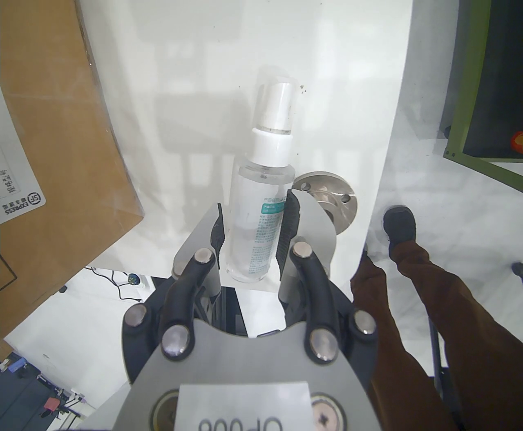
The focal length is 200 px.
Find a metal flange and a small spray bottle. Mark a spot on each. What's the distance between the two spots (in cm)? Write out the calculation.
Metal flange: pixel (329, 189), depth ≈ 14.0 cm
Small spray bottle: pixel (264, 177), depth ≈ 11.4 cm
Difference in the image plane ≈ 4.8 cm
Depth difference = 14.0 − 11.4 = 2.6 cm
Straight-line distance = √(difference in the image plane² + depth difference²) = √(4.8² + 2.6²) = 5.5 cm
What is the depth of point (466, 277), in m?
0.84
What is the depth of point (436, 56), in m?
0.53
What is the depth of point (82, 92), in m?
0.13
